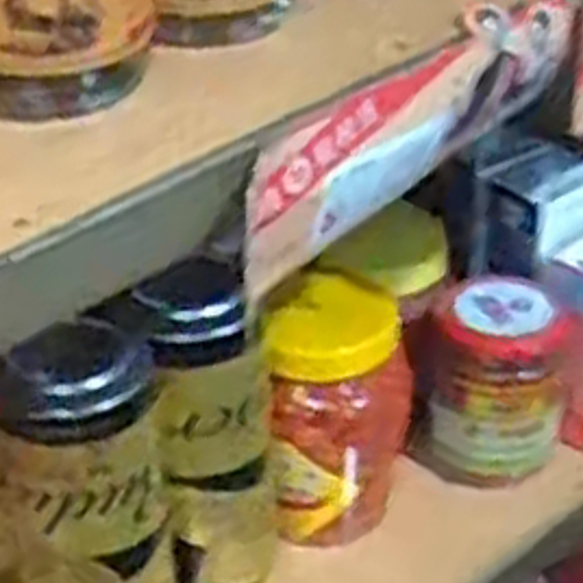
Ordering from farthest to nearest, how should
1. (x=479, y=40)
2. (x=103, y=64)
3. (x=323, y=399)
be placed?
(x=323, y=399), (x=479, y=40), (x=103, y=64)

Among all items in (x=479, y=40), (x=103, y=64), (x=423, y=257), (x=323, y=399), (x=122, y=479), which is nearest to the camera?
(x=103, y=64)

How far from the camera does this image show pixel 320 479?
71.0 cm

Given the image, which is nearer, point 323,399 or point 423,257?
point 323,399

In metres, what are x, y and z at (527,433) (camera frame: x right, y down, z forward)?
(0.122, 0.074, 0.765)

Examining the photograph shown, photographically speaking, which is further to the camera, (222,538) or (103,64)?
(222,538)

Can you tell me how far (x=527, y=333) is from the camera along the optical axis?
74.4 cm

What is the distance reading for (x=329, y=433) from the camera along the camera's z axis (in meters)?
0.700

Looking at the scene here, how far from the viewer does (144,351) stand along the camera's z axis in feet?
1.960

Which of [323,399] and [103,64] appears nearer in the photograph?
[103,64]

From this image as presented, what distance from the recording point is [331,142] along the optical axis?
0.471 metres

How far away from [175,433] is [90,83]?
8.14 inches

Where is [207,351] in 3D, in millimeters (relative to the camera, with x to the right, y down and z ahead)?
(-34, 24, 603)

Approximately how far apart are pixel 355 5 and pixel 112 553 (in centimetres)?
23.7

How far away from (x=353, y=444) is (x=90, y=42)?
31.5 centimetres

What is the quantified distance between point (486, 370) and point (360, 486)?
0.280 ft

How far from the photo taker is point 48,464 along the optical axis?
57.1 cm

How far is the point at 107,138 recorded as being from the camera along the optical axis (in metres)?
0.472

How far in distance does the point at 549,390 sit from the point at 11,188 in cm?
37.6

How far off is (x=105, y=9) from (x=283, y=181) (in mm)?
72

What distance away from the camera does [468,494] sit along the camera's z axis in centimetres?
76.8

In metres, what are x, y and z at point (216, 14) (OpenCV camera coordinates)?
(-0.024, -0.090, 0.496)

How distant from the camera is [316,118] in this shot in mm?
460
